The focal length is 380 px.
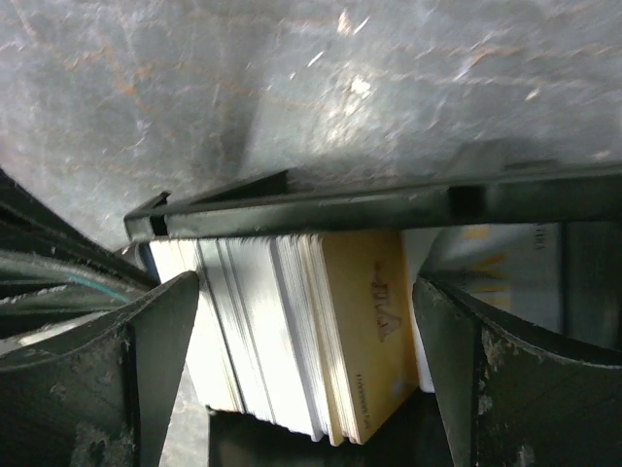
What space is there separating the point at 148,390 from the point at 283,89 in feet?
0.434

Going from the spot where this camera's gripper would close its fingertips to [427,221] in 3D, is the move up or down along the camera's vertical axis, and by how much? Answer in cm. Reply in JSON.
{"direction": "up", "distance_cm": 2.1}

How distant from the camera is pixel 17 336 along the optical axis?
0.542 feet

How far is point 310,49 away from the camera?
161mm

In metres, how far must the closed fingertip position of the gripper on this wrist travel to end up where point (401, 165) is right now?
0.063

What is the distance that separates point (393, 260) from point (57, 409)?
0.124m

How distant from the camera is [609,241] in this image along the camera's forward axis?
0.131 meters

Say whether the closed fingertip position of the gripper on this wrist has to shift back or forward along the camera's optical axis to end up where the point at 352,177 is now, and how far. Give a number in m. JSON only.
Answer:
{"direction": "forward", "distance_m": 0.021}

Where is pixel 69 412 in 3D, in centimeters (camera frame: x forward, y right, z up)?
(6.9, -4.4, -3.3)

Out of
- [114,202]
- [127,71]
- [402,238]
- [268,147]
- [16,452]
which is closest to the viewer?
[16,452]

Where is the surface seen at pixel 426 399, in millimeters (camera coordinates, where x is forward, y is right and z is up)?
(169, 52, -73)

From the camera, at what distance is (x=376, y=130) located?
15.9 centimetres

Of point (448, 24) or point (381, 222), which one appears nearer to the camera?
point (381, 222)

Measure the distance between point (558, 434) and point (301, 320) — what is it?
0.273 feet

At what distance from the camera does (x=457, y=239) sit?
0.511 ft

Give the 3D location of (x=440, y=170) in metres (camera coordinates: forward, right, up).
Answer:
(0.153, 0.053, 0.026)

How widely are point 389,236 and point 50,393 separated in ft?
0.403

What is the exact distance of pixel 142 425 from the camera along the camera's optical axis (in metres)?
0.099

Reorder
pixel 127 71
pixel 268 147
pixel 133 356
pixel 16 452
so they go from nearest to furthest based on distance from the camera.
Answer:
pixel 16 452 → pixel 133 356 → pixel 268 147 → pixel 127 71

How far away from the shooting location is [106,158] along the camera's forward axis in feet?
0.777

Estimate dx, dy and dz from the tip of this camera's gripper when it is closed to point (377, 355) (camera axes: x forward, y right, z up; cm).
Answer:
(0.1, 2.9, -3.0)

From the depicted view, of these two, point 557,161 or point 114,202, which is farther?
point 114,202

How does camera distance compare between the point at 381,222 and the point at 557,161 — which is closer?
the point at 381,222

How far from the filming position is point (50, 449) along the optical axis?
67mm

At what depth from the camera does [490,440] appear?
0.290 feet

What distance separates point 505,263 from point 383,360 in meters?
0.062

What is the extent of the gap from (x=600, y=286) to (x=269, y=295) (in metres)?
0.120
